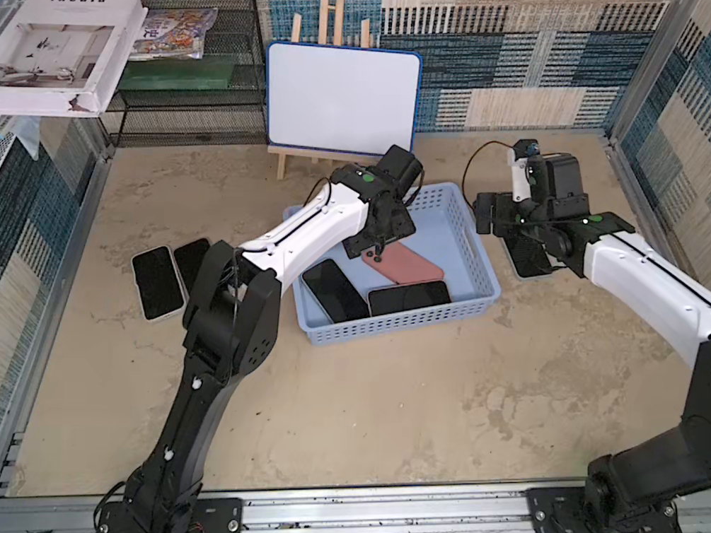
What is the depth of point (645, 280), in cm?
54.8
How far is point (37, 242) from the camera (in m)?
1.001
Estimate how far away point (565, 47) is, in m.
1.101
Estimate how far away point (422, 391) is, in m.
0.880
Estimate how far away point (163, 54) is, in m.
0.827
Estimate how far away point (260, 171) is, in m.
1.152
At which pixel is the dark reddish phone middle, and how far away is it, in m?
(525, 265), 1.012 m
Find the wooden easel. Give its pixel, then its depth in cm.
(337, 8), 98.7 cm
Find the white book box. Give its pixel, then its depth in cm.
(66, 48), 76.7 cm
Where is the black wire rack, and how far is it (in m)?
(215, 97), 1.171 m
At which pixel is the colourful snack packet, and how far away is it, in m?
(172, 32), 0.865 m
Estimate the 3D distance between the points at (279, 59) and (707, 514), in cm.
100.9
